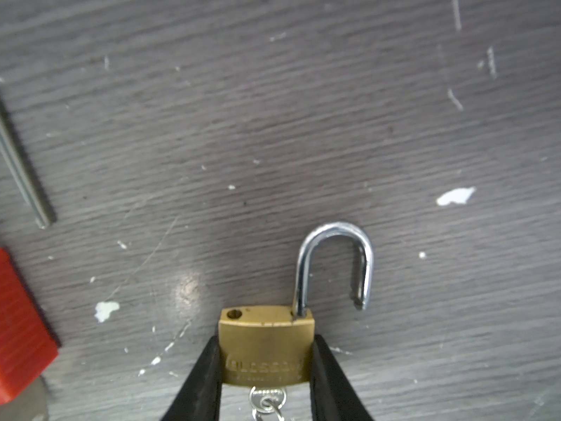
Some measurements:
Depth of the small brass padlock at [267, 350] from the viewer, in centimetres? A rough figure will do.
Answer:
8 centimetres
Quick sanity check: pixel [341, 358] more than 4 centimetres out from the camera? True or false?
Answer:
True
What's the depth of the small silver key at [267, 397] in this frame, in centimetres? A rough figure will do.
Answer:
10 centimetres
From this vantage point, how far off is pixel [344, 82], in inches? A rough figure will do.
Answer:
3 inches
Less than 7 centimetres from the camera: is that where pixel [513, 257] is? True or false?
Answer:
False
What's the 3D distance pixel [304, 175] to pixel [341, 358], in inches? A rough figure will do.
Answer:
3 inches
